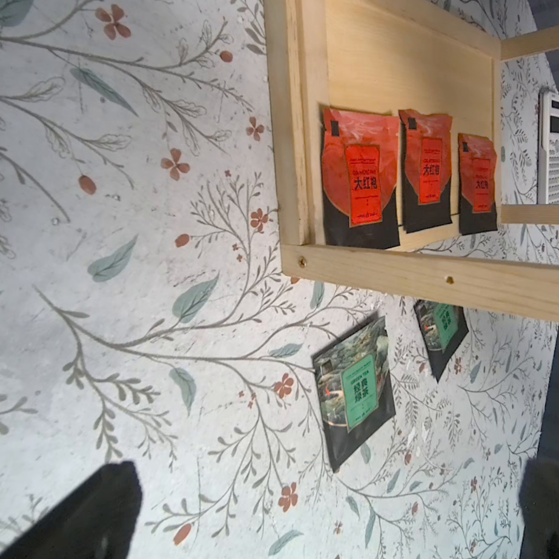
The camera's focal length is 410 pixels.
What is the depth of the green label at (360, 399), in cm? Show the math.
True span ~ 4.7 cm
Endpoints: (357, 362), (362, 420)
Apparent span = sqrt((362 - 357)**2 + (420 - 362)**2) = 58 px
Distance from the camera = focal length * true span / apparent span = 410 * 4.7 / 58 = 33.2 cm
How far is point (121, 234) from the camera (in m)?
0.19
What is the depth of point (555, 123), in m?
0.62
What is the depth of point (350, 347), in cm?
31.1
